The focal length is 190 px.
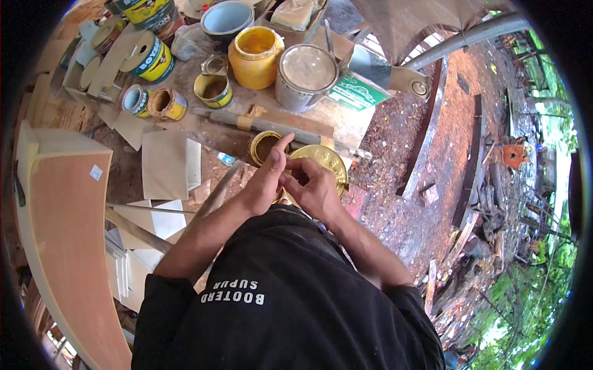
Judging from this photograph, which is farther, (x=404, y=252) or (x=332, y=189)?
(x=404, y=252)

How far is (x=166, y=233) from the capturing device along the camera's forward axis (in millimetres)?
1057

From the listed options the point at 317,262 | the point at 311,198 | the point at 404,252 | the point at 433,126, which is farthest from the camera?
the point at 404,252

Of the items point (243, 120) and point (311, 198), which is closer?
point (311, 198)

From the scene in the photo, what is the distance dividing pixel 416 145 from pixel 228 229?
206.3 cm

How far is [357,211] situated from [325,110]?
1.128 metres

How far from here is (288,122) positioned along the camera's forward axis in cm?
59.3

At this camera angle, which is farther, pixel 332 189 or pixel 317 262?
pixel 332 189

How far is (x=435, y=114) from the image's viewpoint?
5.121ft

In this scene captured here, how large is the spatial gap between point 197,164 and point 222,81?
0.908m

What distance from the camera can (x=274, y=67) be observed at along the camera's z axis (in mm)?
440

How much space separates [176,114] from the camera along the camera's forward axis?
0.516m

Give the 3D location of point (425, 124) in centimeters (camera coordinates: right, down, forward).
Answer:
(146.9, -78.2, 162.0)

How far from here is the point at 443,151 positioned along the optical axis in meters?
1.781

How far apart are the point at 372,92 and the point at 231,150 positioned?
0.492 metres

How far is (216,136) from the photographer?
0.604m

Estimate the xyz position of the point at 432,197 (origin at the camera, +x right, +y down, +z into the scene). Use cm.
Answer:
(157.7, 2.6, 172.6)

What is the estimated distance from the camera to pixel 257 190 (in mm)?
289

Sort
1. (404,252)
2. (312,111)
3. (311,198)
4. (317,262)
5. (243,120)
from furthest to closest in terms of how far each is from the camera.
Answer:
(404,252) → (312,111) → (243,120) → (311,198) → (317,262)

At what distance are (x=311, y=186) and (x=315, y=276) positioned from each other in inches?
5.90

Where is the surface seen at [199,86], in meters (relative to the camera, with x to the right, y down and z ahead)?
(-0.289, -0.338, 0.468)

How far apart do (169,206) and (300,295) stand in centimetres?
128.6

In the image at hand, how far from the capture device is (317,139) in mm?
593
